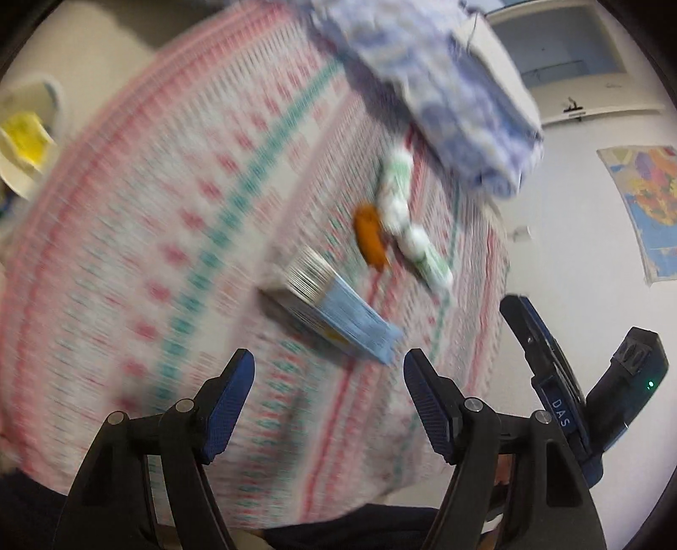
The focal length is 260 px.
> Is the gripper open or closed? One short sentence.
The gripper is open.
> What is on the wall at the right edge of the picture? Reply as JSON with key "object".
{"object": "colourful poster"}
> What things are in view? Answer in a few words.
Patterned cloth, blue and white box, two white and green bottles, orange-brown object, checked fabric, wall poster, bin, gripper
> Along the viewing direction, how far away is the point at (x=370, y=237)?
25.0 cm
